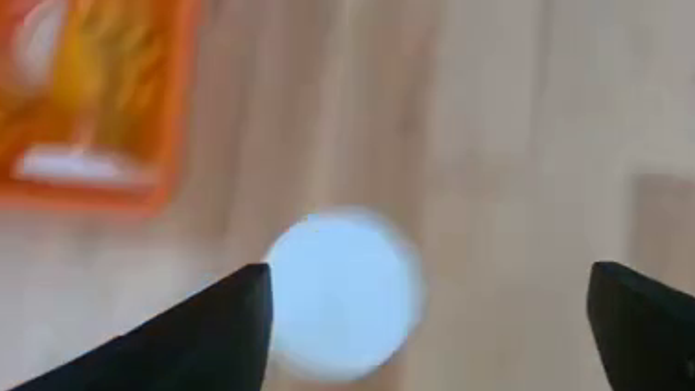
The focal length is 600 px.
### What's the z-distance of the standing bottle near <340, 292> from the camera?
approximately 16.4 cm

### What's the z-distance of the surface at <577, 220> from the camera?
approximately 24.2 cm

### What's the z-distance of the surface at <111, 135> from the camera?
approximately 21.0 cm

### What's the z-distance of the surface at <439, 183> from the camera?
approximately 24.1 cm

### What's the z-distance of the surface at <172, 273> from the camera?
approximately 22.6 cm

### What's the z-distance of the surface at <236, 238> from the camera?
approximately 23.1 cm

